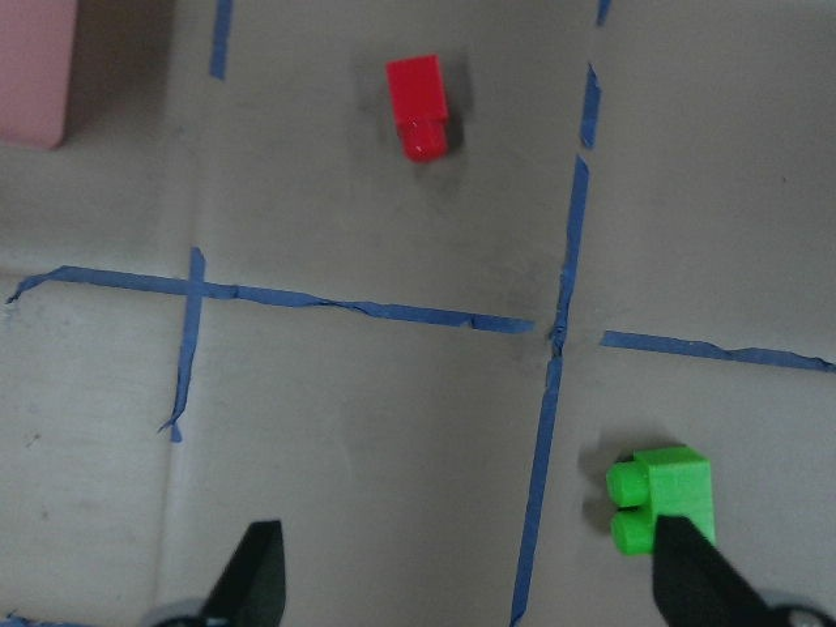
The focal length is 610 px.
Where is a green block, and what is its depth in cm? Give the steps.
Location: (666, 482)
Edge pixels: (616, 504), (711, 495)
Size in the image = √((711 - 616)² + (504 - 495)²) = 95 px
Physical size ≈ 5.6 cm
Distance from the camera = focal length · physical size / size in the image = 610 · 5.6 / 95 = 36.0 cm
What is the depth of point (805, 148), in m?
0.39
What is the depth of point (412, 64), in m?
0.35
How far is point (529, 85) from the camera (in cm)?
38.3
